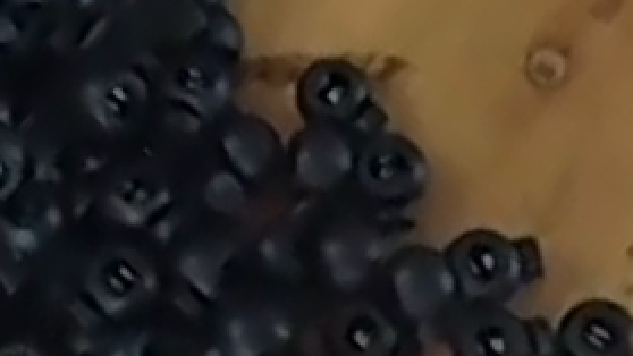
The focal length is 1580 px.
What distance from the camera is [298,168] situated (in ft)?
1.07

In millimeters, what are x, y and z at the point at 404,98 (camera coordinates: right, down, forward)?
(19, -17, 343)

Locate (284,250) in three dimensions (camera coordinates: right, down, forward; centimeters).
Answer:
(-0.6, 1.5, 32.0)

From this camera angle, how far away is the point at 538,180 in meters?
0.34

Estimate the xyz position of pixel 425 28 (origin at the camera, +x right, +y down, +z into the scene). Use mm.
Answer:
(24, -33, 347)

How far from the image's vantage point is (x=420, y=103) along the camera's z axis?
0.34 meters

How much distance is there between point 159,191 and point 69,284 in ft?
0.09

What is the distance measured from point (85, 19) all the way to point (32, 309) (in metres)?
0.06

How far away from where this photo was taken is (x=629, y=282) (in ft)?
1.07

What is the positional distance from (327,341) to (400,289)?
1.8cm

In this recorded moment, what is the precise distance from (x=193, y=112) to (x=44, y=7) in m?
0.04

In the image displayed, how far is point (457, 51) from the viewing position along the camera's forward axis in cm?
34.5

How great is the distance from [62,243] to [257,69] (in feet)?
0.20

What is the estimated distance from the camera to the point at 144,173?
0.32 meters

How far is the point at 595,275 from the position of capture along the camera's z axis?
32.7 centimetres

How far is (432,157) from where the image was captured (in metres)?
0.34

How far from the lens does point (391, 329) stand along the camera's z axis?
317 mm
